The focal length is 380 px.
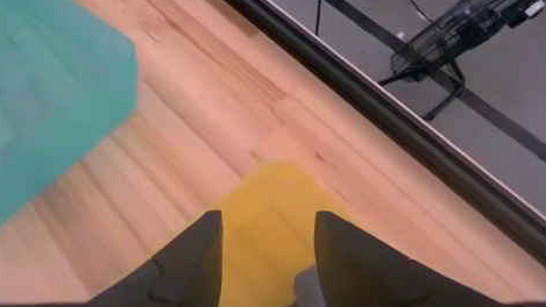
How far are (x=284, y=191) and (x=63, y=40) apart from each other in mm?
272

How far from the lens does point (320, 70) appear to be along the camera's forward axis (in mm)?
382

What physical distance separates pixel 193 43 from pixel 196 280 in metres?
0.359

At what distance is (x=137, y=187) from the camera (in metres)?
0.305

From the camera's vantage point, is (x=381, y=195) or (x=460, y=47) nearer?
(x=381, y=195)

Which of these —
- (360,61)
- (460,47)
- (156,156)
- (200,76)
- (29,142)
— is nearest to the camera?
(29,142)

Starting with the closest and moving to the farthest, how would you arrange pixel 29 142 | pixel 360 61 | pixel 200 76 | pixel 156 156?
pixel 29 142 < pixel 156 156 < pixel 200 76 < pixel 360 61

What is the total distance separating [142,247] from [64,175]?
3.71 inches

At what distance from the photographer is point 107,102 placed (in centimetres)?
29.5

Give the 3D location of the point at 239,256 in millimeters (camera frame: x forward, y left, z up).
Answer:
(289, 27, -80)

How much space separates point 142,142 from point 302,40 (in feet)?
0.629

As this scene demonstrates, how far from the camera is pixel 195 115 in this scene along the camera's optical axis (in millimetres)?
345

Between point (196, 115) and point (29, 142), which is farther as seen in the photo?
point (196, 115)

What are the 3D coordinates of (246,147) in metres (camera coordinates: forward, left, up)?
(0.336, 0.025, 0.006)

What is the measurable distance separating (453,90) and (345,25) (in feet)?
1.766

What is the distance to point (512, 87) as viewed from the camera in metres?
1.770

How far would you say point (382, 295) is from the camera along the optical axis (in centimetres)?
7.0

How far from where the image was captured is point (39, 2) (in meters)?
0.339

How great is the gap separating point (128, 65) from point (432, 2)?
1.889 m

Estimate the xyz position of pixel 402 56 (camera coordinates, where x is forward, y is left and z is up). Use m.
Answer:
(1.317, -0.430, 0.326)

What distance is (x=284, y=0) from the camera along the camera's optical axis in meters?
1.773

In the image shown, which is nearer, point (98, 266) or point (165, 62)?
point (98, 266)

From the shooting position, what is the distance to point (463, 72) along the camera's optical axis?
1772mm
